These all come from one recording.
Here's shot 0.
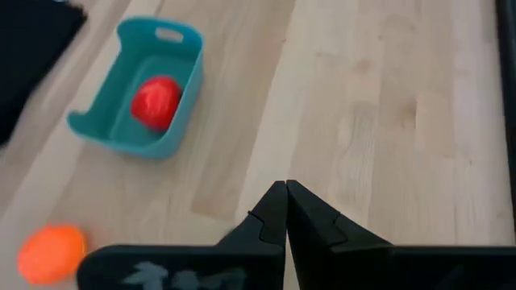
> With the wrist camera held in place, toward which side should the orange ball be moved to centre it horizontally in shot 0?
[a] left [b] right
[b]
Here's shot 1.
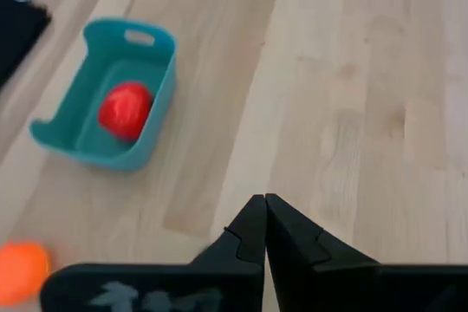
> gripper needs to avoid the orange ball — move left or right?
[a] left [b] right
[b]
